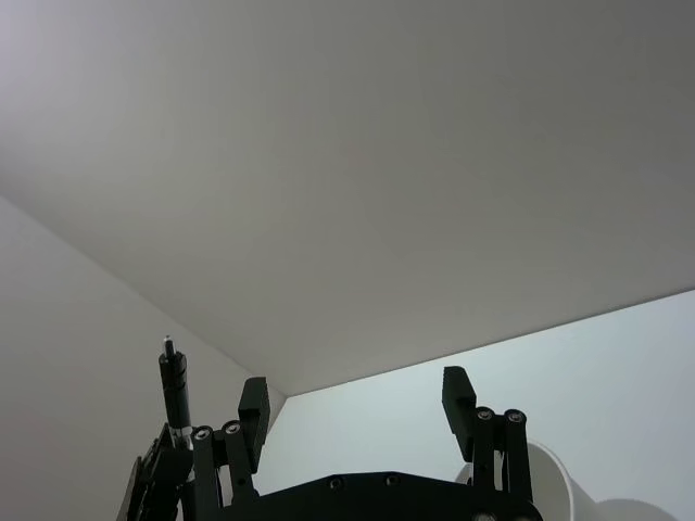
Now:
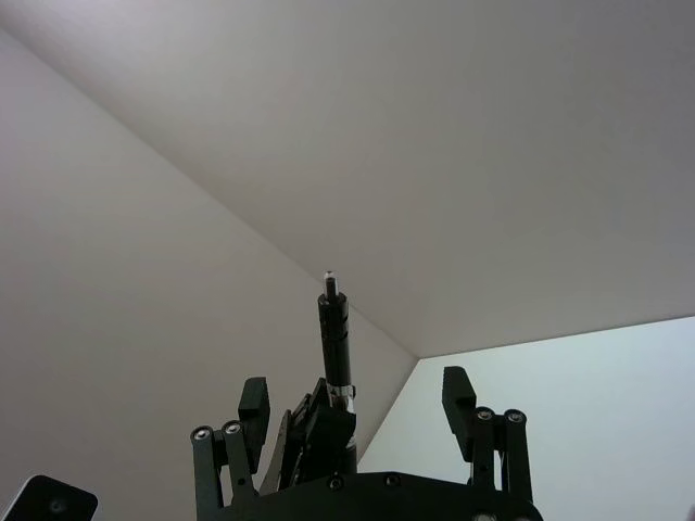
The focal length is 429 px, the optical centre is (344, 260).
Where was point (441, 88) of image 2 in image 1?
[287, 167]
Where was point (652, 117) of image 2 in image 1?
[438, 204]
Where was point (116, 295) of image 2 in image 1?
out of view
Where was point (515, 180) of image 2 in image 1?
[351, 243]
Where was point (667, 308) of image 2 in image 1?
[470, 344]
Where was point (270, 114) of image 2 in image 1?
[133, 171]
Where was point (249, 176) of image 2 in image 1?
[110, 225]
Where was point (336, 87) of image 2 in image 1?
[196, 155]
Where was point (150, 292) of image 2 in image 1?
out of view
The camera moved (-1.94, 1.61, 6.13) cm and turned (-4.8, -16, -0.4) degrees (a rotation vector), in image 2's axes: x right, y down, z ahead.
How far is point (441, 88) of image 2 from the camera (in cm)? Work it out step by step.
Same point in image 1: (287, 167)
Lens distortion: small
Corrected for the turn = (287, 167) rotated by (4.8, 16, 0.4) degrees = (409, 128)
Parallax in y = 128 - 88 = 40 px
Pixels from centre = 128 - 260 = -132 px
Depth = (focal length · move down - pixels from centre · move ahead) / parallax = (429 · 1.61 - (-132) · 6.13) / 40 = (690.69 - (-809.16)) / 40 = 1499.85 / 40 = 37.5 cm
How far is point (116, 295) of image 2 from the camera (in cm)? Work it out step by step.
Same point in image 1: out of view, so can't triangulate
Estimated depth ≈ 72.5 cm
